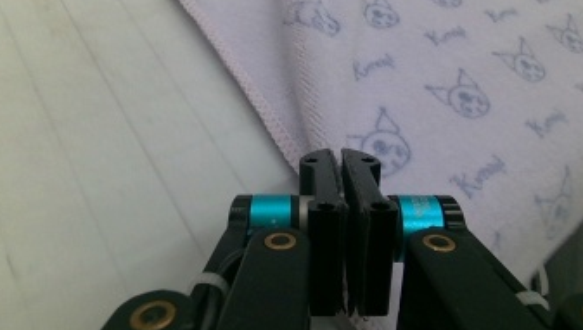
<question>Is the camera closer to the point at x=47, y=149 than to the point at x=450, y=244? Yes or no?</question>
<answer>No.</answer>
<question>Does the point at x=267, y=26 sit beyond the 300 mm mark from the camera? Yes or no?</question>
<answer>No.</answer>
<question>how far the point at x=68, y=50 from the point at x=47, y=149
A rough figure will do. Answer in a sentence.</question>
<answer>My estimate is 43 mm.</answer>
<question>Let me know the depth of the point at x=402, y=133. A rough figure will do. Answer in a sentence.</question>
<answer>It's roughly 134 mm from the lens.</answer>
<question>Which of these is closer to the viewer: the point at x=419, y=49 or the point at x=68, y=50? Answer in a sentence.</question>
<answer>The point at x=68, y=50 is nearer.</answer>
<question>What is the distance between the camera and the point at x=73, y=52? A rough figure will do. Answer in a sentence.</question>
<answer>I'd say 134 mm.</answer>
